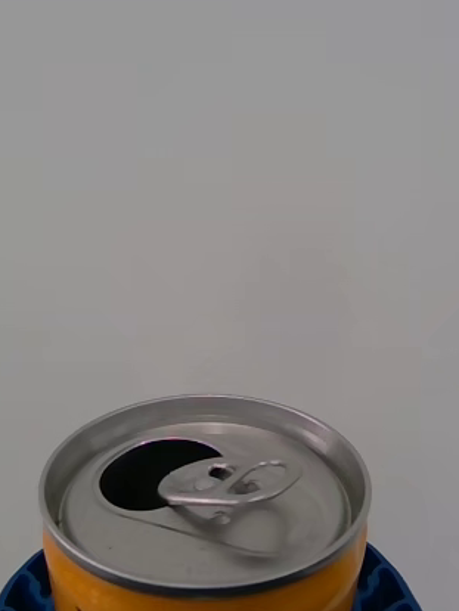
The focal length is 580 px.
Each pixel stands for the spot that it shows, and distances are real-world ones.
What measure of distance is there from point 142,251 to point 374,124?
0.09m

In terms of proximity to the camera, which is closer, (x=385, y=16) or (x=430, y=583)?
(x=385, y=16)

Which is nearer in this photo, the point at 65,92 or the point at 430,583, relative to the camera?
the point at 65,92

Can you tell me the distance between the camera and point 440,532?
9.49 inches

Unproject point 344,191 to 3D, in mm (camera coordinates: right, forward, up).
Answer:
(40, 208, 39)

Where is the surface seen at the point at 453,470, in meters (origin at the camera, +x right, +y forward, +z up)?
(0.090, 0.232, -0.066)

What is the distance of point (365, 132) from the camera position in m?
0.20

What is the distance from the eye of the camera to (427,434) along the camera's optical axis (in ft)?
0.75

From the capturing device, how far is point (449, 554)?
0.801ft

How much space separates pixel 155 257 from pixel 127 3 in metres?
0.09

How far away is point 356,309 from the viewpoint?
0.22m

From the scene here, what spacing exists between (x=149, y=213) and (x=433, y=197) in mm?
99

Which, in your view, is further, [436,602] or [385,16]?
[436,602]

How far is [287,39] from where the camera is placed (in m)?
0.20

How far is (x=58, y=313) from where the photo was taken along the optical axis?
22.6 centimetres

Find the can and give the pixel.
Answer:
[205, 570]

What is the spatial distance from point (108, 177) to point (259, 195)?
55 mm

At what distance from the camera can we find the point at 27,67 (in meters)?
0.20
